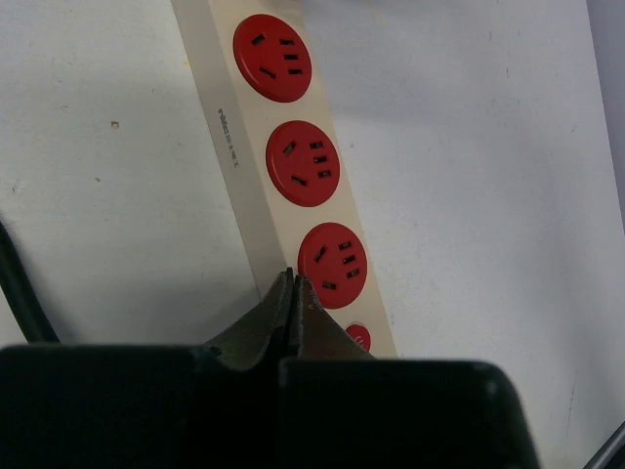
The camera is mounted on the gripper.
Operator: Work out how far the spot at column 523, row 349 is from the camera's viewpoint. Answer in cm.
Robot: 31.5 cm
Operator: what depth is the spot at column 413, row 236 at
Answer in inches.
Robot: 9.6 in
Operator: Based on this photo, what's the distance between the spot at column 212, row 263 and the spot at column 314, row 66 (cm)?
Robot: 9.7 cm
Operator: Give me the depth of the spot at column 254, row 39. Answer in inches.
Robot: 5.9 in
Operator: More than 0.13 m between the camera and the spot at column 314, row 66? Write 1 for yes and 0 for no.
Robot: 1
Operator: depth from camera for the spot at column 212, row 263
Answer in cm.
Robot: 16.2 cm
